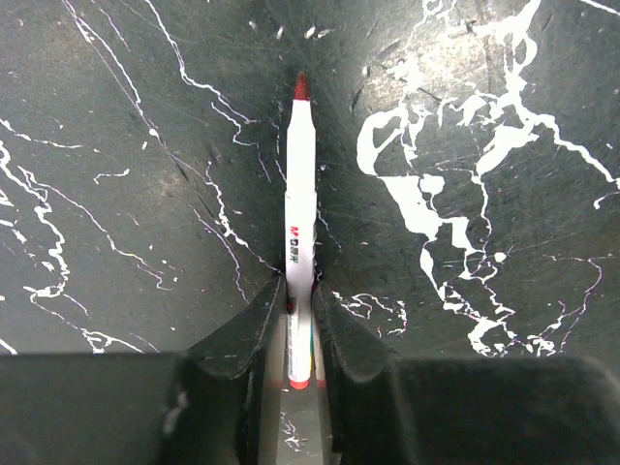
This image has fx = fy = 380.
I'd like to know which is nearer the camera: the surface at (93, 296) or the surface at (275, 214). The surface at (275, 214).
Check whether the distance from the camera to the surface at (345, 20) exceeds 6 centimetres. Yes.
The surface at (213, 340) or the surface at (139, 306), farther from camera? The surface at (139, 306).
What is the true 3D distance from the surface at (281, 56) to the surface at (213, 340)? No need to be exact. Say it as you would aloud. Seven centimetres.
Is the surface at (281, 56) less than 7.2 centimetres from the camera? No.
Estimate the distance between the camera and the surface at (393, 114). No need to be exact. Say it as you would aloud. Eleven centimetres.
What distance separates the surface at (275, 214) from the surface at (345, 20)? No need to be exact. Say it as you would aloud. Six centimetres.
